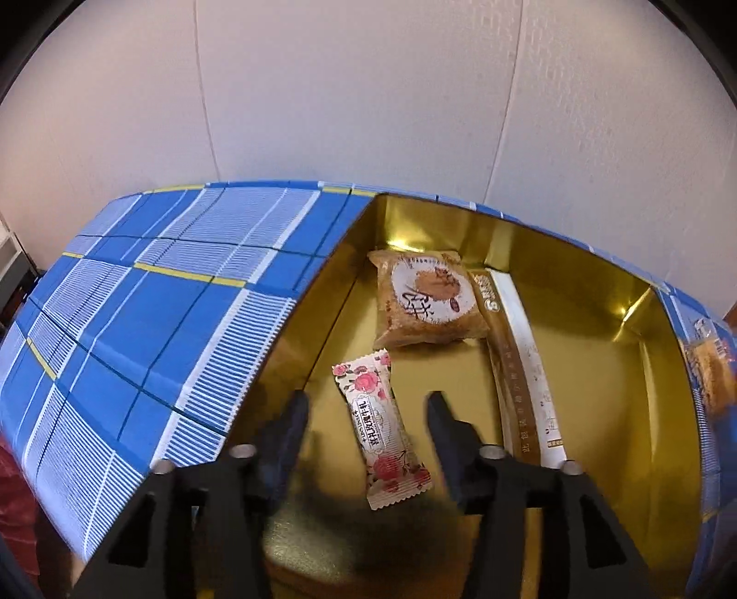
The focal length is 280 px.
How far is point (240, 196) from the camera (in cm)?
29.6
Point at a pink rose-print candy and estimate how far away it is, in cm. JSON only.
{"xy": [380, 428], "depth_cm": 13.0}
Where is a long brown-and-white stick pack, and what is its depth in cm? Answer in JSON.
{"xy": [520, 364], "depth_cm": 15.6}
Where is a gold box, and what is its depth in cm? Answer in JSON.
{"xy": [599, 368], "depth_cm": 16.7}
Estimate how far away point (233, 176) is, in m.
0.350
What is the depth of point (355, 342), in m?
0.179
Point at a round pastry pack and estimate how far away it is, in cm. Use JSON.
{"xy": [426, 299], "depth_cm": 16.7}
